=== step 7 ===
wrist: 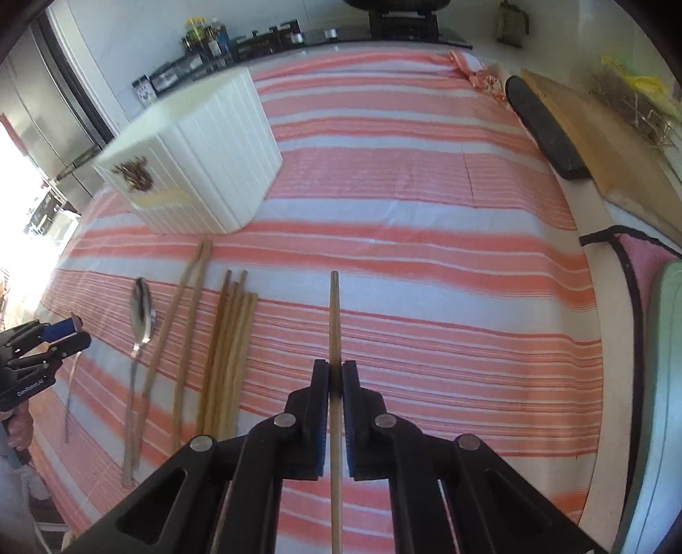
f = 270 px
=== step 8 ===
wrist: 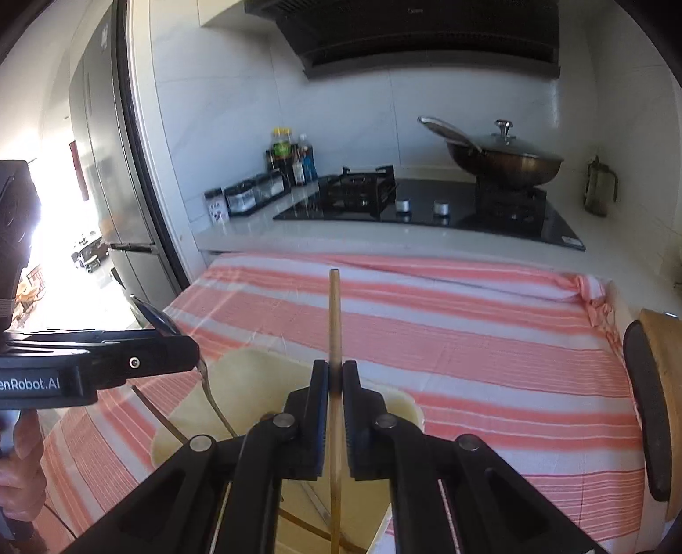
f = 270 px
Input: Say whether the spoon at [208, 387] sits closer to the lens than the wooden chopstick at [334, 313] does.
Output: Nope.
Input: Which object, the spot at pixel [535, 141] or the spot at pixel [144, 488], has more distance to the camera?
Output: The spot at pixel [535, 141].
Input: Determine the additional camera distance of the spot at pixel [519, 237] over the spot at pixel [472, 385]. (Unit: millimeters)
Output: Around 181 mm.
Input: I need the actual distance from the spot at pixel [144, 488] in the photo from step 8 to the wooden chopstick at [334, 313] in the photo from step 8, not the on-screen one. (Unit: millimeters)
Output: Around 119 mm.
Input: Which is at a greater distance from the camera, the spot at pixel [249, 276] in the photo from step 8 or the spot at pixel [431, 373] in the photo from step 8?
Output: The spot at pixel [249, 276] in the photo from step 8.
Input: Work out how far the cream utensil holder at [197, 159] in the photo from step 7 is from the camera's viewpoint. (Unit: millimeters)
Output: Around 166 mm.
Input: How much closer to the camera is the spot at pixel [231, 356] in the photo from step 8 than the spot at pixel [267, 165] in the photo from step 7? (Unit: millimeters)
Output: 55 mm.
